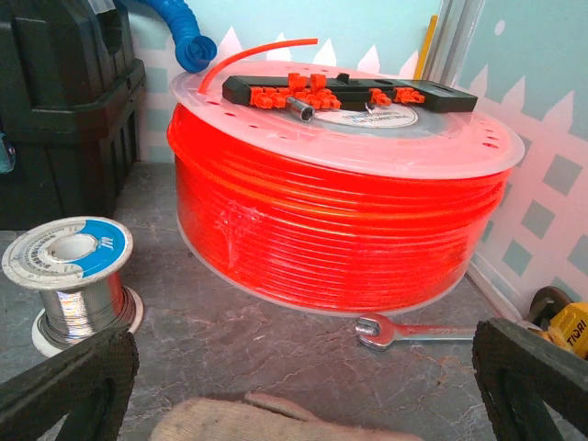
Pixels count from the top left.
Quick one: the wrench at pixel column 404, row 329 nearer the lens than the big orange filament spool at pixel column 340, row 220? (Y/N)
N.
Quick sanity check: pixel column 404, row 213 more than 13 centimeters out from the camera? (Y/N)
Y.
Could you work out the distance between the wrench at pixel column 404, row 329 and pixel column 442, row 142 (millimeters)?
Best guess: 139 millimeters.
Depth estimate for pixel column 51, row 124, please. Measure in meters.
Looks like 0.241 meters.
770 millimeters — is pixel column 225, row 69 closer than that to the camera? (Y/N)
Y.
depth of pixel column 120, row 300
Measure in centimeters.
22.5 centimeters from the camera.
